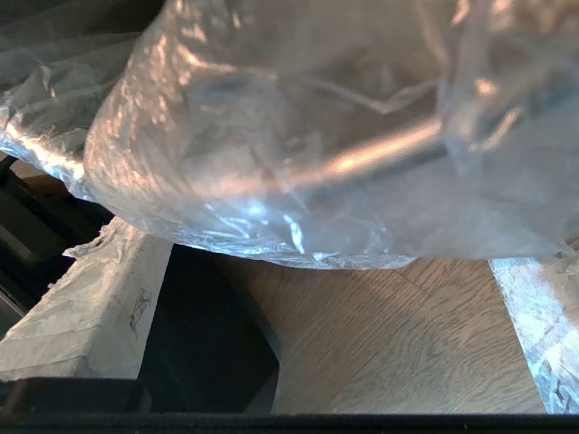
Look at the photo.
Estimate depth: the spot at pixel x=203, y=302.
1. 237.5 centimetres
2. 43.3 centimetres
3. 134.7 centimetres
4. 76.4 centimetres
2
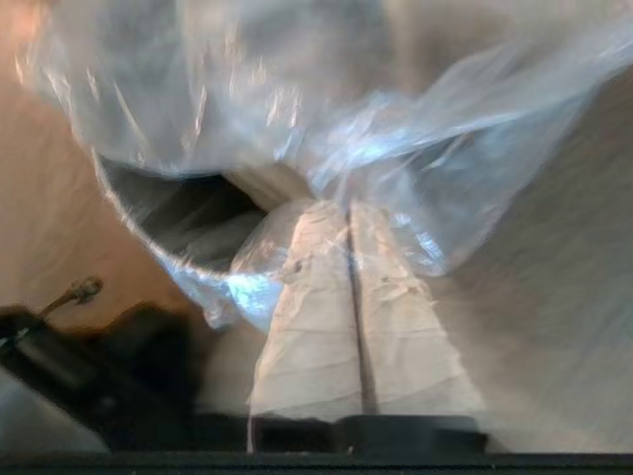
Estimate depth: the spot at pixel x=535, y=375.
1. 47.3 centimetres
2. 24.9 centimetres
1
